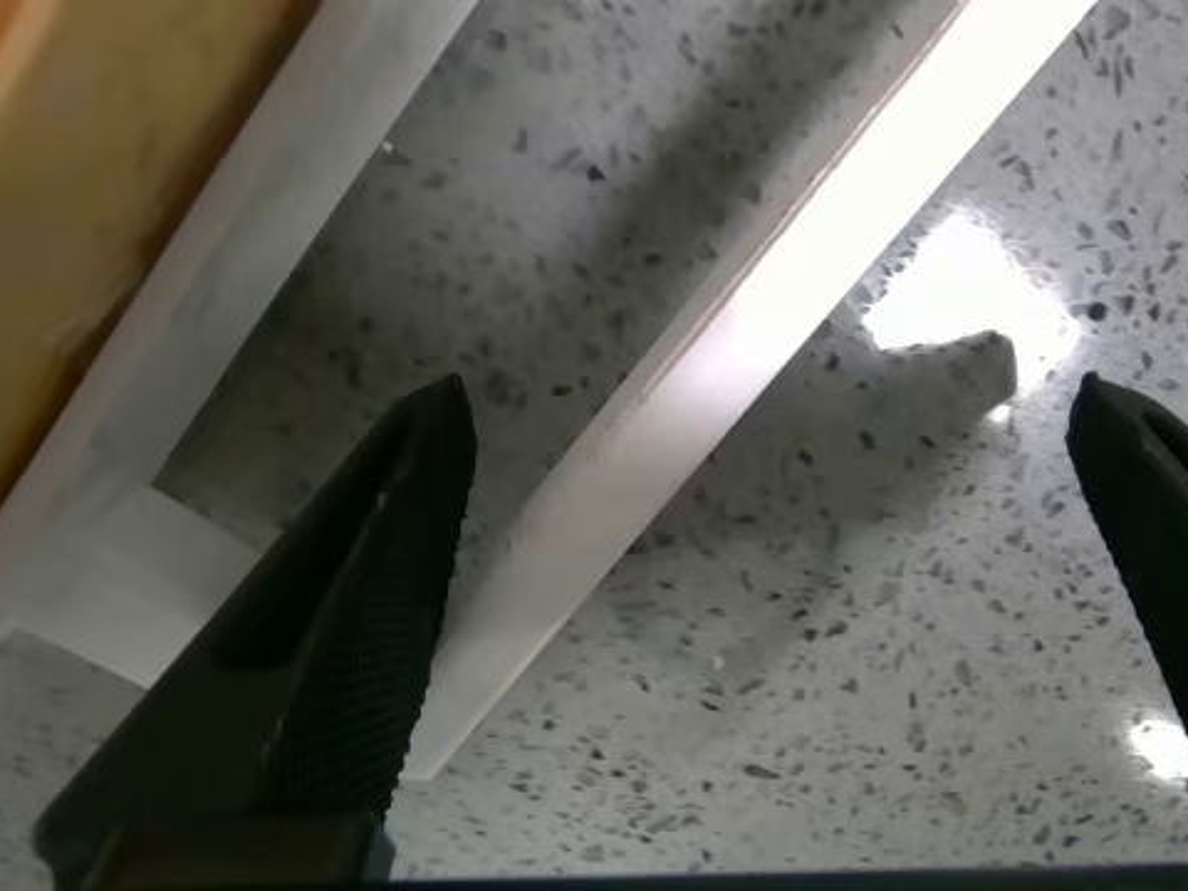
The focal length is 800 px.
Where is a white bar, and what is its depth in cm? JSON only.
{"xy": [778, 285], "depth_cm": 9.1}
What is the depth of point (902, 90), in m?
0.086
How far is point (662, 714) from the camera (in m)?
0.153
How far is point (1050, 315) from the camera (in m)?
0.135
